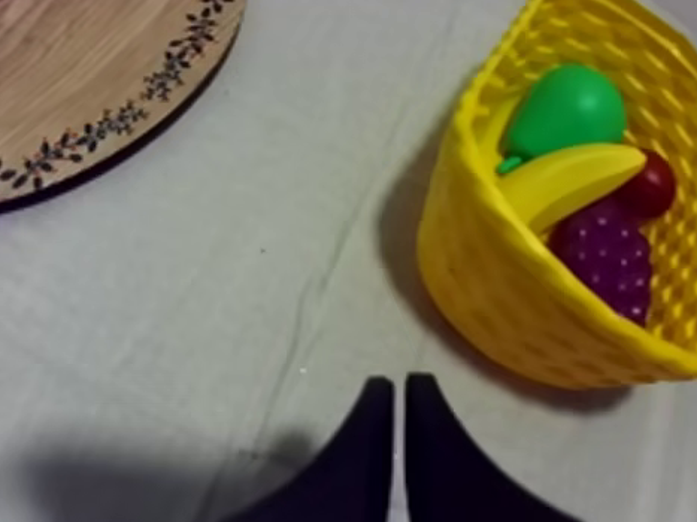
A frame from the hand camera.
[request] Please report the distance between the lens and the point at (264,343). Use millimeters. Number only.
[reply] 261
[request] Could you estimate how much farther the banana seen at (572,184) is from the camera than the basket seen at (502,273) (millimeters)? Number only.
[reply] 62
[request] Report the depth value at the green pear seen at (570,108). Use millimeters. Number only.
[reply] 302
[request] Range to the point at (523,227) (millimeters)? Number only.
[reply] 193
